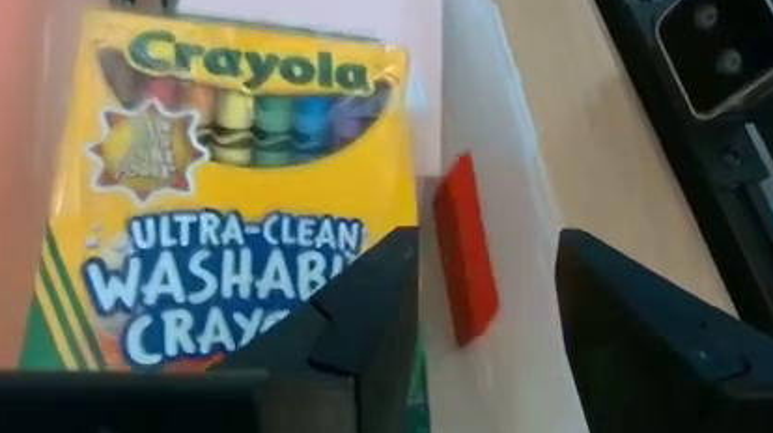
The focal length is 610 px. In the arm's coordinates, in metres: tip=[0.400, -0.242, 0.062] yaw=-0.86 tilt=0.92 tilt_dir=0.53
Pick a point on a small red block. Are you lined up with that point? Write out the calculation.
Small red block: pixel (467, 245)
Spot straight below the gripper: (419, 345)
Error right in the picture ~ 0.008 m
Error up in the picture ~ 0.021 m
Picture right, in the arm's axes = (cos(yaw), sin(yaw)) = (cos(-0.86), sin(-0.86)) = (0.652, -0.758)
Picture up, in the arm's axes = (-sin(yaw), cos(yaw)) = (0.758, 0.652)
Move = error right * picture right + error up * picture up = 0.008 * (0.652, -0.758) + 0.021 * (0.758, 0.652) = (0.021, 0.008) m
Goal = tip + move = (0.400, -0.242) + (0.021, 0.008) = (0.421, -0.234) m
Length of the move = sqrt(0.021**2 + 0.008**2) = 0.022 m
Lined up (within 0.02 m)? 0.022 >= 0.02, so no
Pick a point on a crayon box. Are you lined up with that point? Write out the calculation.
Crayon box: pixel (234, 187)
Spot straight below the gripper: (419, 345)
Error right in the picture ~ -0.049 m
Error up in the picture ~ 0.016 m
Picture right, in the arm's axes = (cos(yaw), sin(yaw)) = (cos(-0.86), sin(-0.86)) = (0.652, -0.758)
Picture up, in the arm's axes = (-sin(yaw), cos(yaw)) = (0.758, 0.652)
Move = error right * picture right + error up * picture up = -0.049 * (0.652, -0.758) + 0.016 * (0.758, 0.652) = (-0.020, 0.048) m
Goal = tip + move = (0.400, -0.242) + (-0.020, 0.048) = (0.380, -0.194) m
Length of the move = sqrt((-0.020)**2 + 0.048**2) = 0.052 m
Lined up (within 0.02 m)? 0.052 >= 0.02, so no
